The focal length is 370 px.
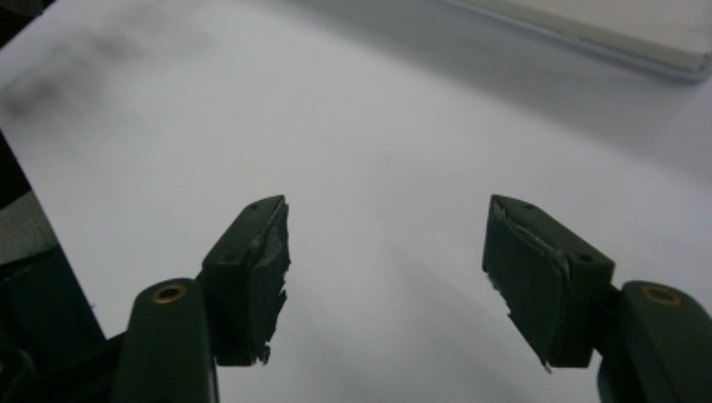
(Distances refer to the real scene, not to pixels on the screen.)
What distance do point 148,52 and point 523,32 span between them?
31.1cm

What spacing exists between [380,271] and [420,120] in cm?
8.9

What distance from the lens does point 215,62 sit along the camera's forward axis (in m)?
0.29

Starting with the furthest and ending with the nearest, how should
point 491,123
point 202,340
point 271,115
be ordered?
1. point 271,115
2. point 491,123
3. point 202,340

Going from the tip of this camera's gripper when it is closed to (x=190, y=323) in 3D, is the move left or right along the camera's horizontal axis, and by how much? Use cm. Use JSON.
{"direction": "left", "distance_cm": 3.6}

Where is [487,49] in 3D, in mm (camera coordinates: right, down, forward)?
(77, -89, 210)

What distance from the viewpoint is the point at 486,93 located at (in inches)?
7.85

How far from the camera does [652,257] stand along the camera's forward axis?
144mm

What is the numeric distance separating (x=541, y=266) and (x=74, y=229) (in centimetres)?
31.6

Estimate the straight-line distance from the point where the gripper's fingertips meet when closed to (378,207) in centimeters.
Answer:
8.3

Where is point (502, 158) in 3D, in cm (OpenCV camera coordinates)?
(7.4, -2.2, 18.2)

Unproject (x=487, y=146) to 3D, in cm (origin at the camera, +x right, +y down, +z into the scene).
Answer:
(6.8, -2.9, 18.7)

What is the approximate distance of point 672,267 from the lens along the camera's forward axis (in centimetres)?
14.1

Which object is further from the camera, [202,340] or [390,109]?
[390,109]

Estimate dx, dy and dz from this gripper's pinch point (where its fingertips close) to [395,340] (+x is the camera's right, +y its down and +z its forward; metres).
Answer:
(0.010, 0.054, 0.053)

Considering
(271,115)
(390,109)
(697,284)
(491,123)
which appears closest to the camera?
(697,284)

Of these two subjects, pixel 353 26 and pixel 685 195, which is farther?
pixel 353 26

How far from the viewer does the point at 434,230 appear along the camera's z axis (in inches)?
7.07

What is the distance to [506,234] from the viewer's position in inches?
3.47

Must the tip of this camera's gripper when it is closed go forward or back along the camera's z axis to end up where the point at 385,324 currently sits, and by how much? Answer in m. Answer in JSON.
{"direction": "forward", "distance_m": 0.057}

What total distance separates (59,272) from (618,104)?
0.48 m

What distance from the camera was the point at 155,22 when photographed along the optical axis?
0.34 metres

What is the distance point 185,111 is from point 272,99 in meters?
0.08

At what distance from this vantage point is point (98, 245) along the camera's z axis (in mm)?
255

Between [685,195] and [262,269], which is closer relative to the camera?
[262,269]

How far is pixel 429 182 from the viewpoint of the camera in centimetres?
19.1

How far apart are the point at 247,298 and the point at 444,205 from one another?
132 millimetres
